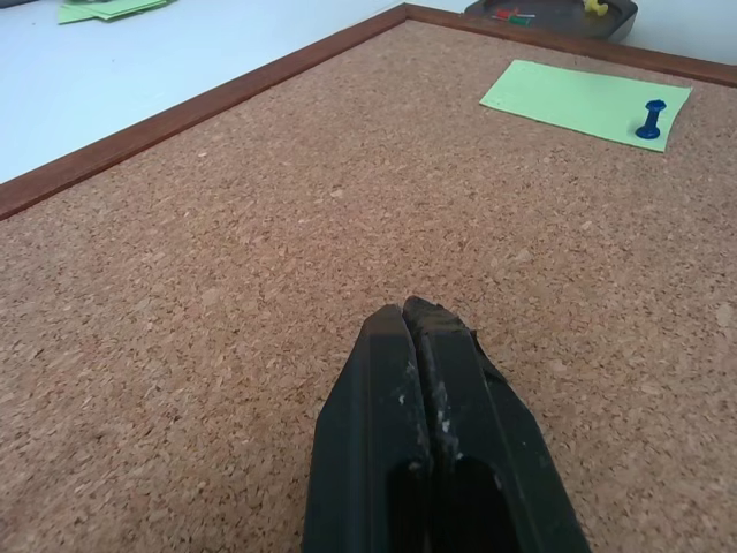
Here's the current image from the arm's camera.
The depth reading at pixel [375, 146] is 17 cm.
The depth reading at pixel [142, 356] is 11 cm.
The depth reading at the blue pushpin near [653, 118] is 17 cm.
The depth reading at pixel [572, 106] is 19 cm.
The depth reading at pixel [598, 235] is 13 cm.
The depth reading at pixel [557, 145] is 17 cm.
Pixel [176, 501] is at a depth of 9 cm.
